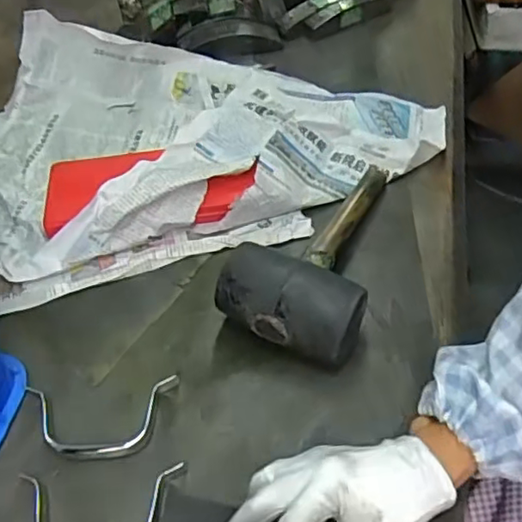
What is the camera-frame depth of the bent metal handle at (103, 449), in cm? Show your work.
Edges: (27, 394), (179, 381)
Real size across the view ≈ 12.2 cm
Size in the image = √((179 − 27)² + (394 − 381)²) = 153 px
Focal length ≈ 590 px
Distance from the camera = focal length × real size / size in the image = 590 × 12.2 / 153 = 47.0 cm
